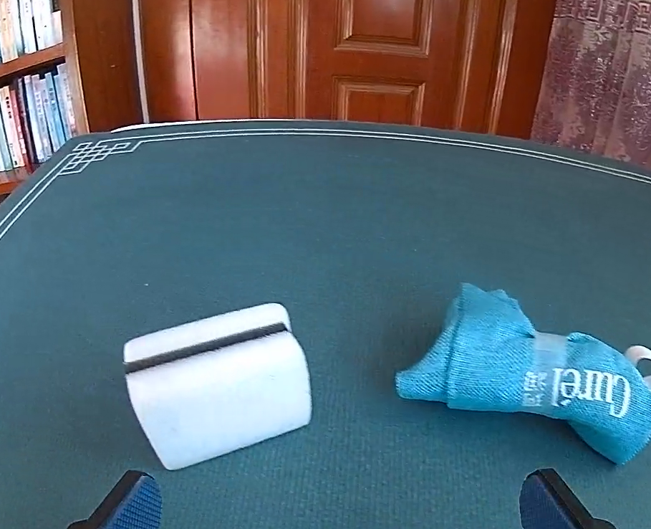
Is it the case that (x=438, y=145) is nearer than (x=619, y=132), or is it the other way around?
(x=438, y=145)

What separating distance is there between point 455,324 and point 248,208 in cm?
17.6

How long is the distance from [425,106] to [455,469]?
860 millimetres

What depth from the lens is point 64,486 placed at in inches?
5.39

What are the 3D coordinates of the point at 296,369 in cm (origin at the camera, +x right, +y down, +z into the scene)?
(-1.0, 3.4, 14.1)

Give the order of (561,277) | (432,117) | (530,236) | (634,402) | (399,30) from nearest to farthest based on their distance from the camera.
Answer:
(634,402), (561,277), (530,236), (399,30), (432,117)

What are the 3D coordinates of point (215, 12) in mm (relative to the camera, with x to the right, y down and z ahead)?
(-224, -524, 779)

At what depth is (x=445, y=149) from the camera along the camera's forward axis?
1.256 feet

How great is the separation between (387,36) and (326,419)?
839mm

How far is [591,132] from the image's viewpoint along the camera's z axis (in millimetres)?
540

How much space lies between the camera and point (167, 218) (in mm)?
286

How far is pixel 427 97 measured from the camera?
87.2 cm

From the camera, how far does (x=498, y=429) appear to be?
0.162 metres

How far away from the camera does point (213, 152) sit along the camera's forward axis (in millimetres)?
369

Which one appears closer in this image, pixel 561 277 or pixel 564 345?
pixel 564 345

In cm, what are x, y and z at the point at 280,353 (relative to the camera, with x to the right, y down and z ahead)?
(-1.5, 2.8, 13.9)

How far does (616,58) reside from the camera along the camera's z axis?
460 mm

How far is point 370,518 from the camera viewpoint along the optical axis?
133 mm

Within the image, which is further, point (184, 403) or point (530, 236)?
point (530, 236)

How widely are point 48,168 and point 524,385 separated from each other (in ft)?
1.460

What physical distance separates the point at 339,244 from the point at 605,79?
1.694 feet

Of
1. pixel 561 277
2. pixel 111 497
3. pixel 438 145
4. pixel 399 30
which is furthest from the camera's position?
pixel 399 30

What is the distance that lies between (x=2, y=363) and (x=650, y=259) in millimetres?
431
